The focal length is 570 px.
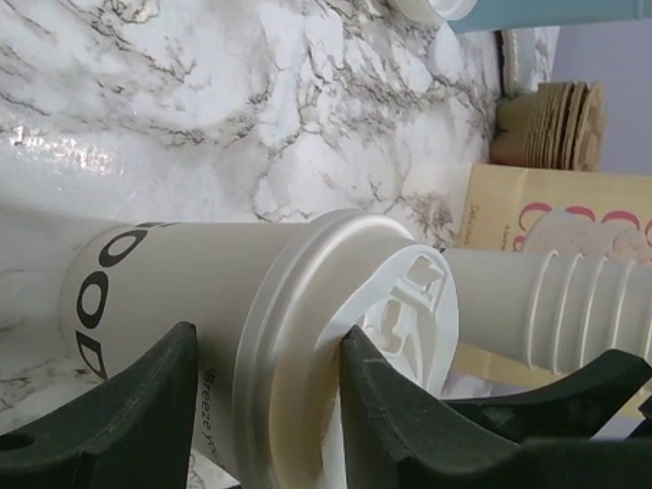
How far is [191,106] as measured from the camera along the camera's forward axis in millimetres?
243

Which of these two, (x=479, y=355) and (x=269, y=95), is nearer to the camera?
(x=269, y=95)

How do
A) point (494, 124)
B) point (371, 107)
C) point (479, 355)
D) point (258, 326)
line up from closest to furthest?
point (258, 326) → point (371, 107) → point (479, 355) → point (494, 124)

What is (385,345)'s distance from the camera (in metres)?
0.161

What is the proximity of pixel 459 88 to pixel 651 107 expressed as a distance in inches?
16.95

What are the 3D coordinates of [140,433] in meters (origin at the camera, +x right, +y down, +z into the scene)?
(-0.028, 0.029, 0.083)

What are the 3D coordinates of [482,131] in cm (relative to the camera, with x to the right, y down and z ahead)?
(16.0, -11.5, 59.5)

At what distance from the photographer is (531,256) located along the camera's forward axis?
0.409m

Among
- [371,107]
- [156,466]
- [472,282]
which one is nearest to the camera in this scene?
[156,466]

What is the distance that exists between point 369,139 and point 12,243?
256 mm

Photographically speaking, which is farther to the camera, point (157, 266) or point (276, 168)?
point (276, 168)

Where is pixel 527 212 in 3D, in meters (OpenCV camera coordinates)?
(0.189, -0.029, 0.544)

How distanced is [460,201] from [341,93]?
0.841 ft

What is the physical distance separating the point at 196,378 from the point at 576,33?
89.8cm

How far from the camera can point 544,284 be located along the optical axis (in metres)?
0.384

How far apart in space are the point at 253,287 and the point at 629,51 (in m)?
0.862

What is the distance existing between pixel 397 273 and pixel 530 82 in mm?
587

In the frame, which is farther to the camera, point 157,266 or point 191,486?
point 191,486

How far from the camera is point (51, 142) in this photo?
0.189 m

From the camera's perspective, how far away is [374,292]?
0.141 meters

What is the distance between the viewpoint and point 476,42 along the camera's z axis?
1.780ft

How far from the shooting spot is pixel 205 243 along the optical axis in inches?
6.66

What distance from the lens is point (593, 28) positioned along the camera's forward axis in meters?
0.852
